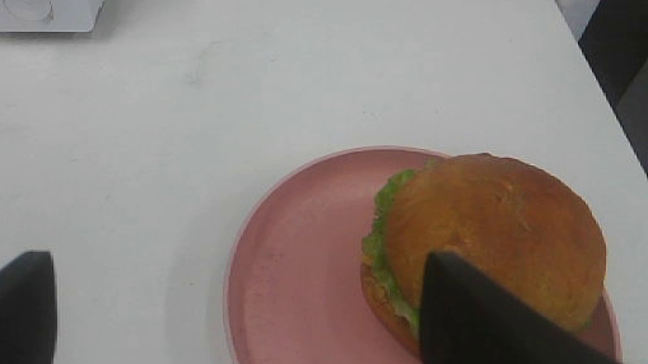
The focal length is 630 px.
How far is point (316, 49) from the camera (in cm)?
52.8
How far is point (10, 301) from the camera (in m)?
0.095
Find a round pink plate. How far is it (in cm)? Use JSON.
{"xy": [298, 321], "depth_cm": 36.3}
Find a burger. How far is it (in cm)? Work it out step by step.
Location: (489, 245)
Edges: (362, 265), (601, 231)
Size in the image = √((601 - 362)² + (265 - 231)²) = 241 px
Physical size ≈ 11.7 cm
Depth = focal length × physical size / size in the image = 630 × 11.7 / 241 = 30.6 cm
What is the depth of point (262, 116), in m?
0.478
